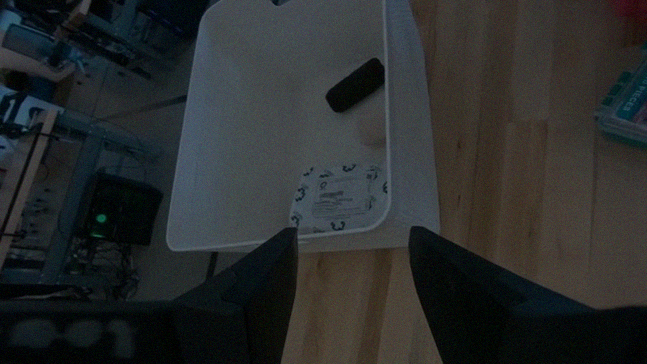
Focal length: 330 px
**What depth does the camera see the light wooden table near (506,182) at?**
0.404 metres.

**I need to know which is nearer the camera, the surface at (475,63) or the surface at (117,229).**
The surface at (475,63).

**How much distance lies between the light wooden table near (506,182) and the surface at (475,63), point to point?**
0.182 metres.

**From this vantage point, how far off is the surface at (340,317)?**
0.493 metres.

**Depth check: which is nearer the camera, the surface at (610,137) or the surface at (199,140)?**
The surface at (610,137).

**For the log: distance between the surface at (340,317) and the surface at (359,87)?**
0.368 metres.

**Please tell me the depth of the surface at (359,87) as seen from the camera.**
0.548 metres.

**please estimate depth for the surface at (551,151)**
0.383 metres.

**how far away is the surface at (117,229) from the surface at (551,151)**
2.711 metres.

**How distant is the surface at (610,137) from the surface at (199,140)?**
0.498 metres.

